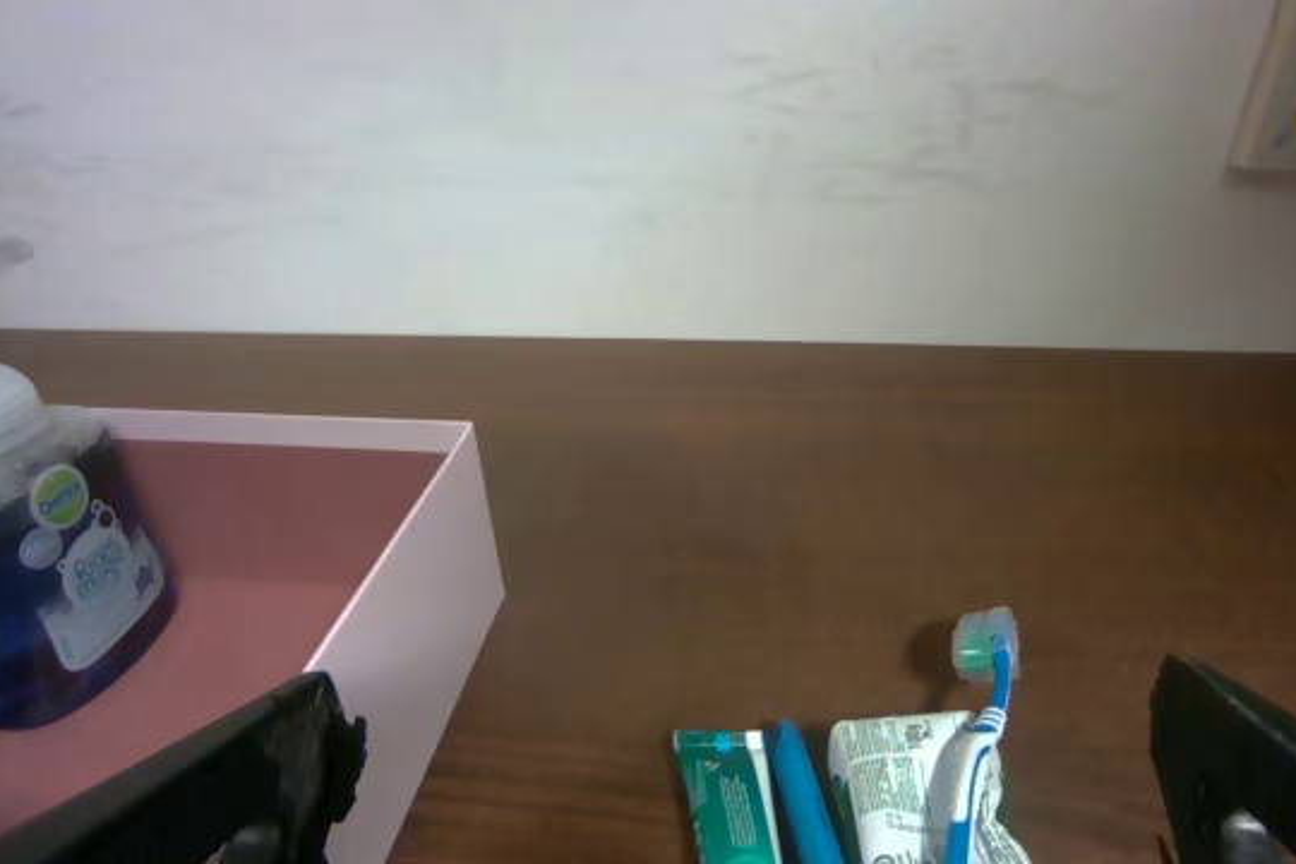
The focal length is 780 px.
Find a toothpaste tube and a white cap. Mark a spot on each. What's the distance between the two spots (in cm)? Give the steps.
Toothpaste tube: at (721, 757), depth ≈ 27.6 cm
White cap: at (1, 416), depth ≈ 26.6 cm
Offset across the image ≈ 27.6 cm
Depth offset = 27.6 - 26.6 = 1.0 cm
Distance = sqrt(offset across the image^2 + depth offset^2) = sqrt(27.6^2 + 1.0^2) = 27.6 cm
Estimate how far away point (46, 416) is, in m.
0.284
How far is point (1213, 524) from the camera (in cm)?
41.4
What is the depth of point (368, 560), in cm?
34.6
